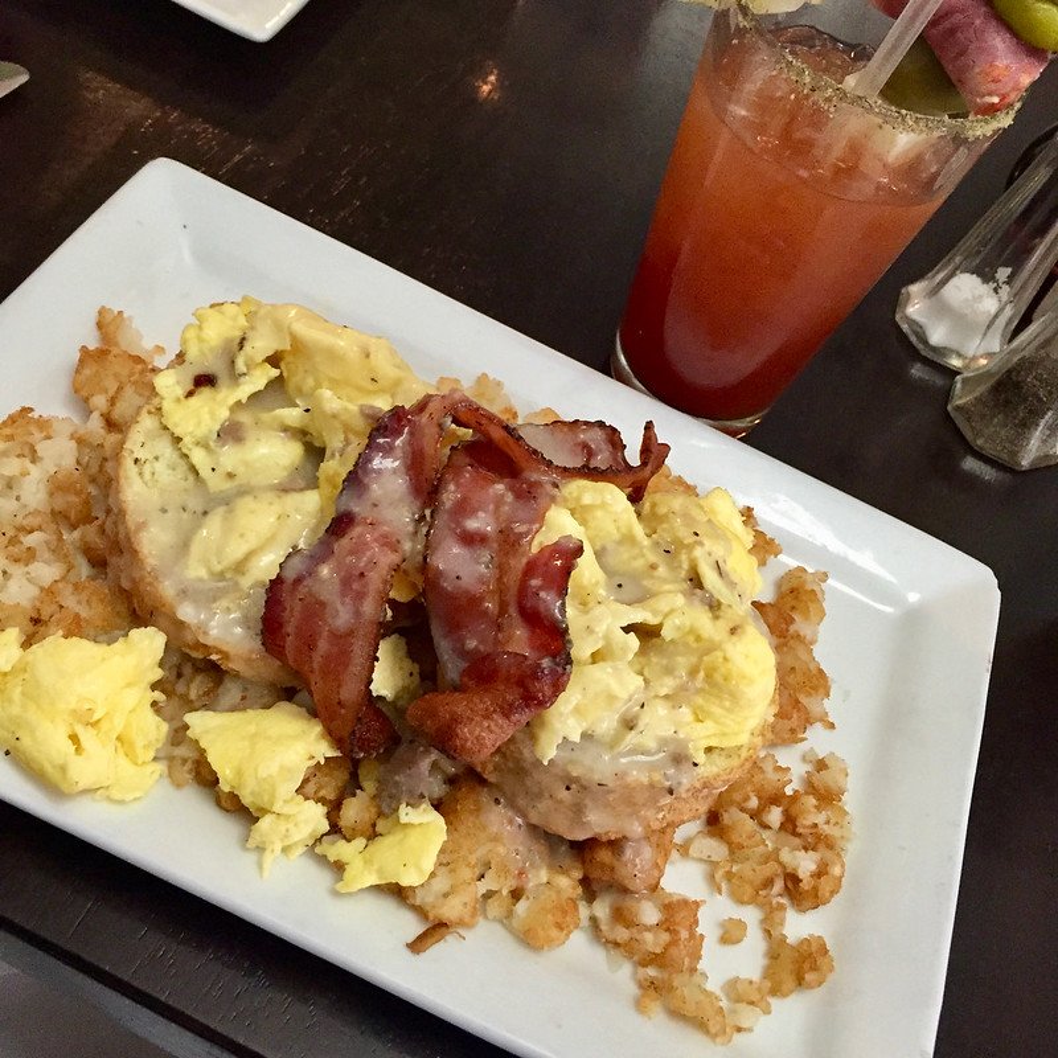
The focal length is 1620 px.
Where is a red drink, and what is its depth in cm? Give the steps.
Pixel: (770, 220)
Edges: (679, 406), (849, 53)
Size in the image = √((849 - 679)² + (406 - 53)²) = 392 px
True size ≈ 11.3 cm
Depth = focal length · true size / size in the image = 1620 · 11.3 / 392 = 46.7 cm
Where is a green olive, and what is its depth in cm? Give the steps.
Pixel: (922, 85)
Edges: (898, 65), (964, 113)
Size in the image = √((964 - 898)² + (113 - 65)²) = 82 px
True size ≈ 2.1 cm
Depth = focal length · true size / size in the image = 1620 · 2.1 / 82 = 41.5 cm
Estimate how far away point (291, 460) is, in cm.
42.9
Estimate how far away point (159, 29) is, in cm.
60.7
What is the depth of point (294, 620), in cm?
39.9
